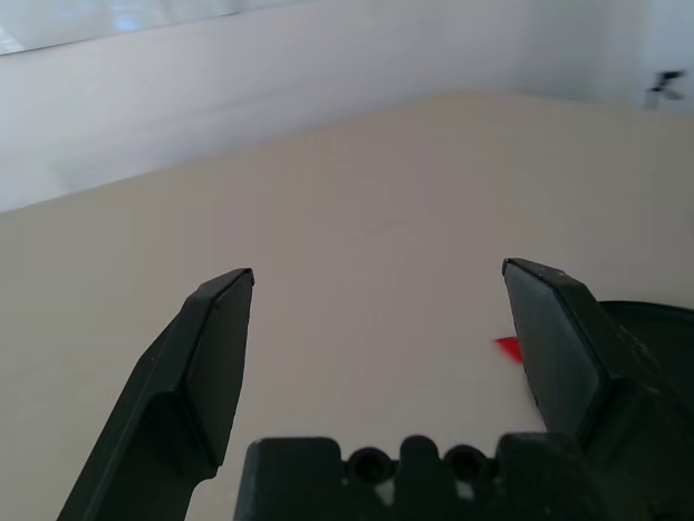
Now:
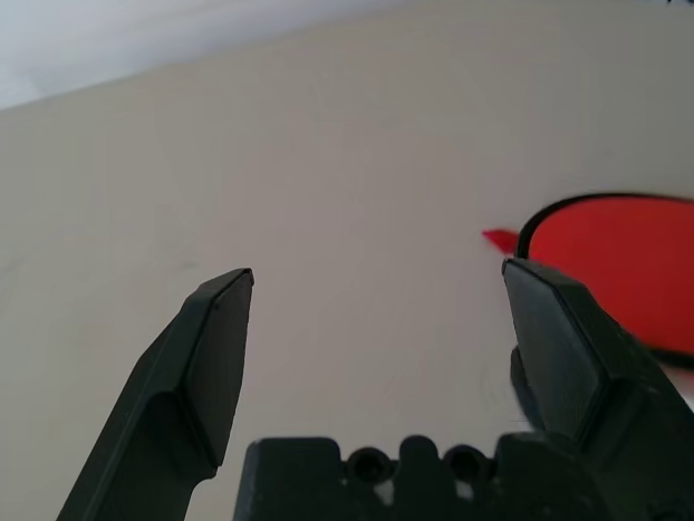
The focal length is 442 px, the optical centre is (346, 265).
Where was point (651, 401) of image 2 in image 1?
on the gripper
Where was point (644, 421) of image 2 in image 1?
on the gripper
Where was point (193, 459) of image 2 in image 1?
on the gripper
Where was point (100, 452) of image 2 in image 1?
on the gripper
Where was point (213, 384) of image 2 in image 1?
on the gripper
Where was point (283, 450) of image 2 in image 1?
on the gripper
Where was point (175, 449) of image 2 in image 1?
on the gripper
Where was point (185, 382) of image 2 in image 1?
on the gripper
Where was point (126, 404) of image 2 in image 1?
on the gripper
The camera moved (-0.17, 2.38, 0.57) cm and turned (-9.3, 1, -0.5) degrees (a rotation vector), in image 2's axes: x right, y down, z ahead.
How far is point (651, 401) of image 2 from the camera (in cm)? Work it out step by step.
In image 1: it moves with the camera, so can't triangulate
Depth ≈ 6.9 cm
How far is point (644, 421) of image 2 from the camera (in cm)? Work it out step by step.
In image 1: it moves with the camera, so can't triangulate
Depth ≈ 7.0 cm
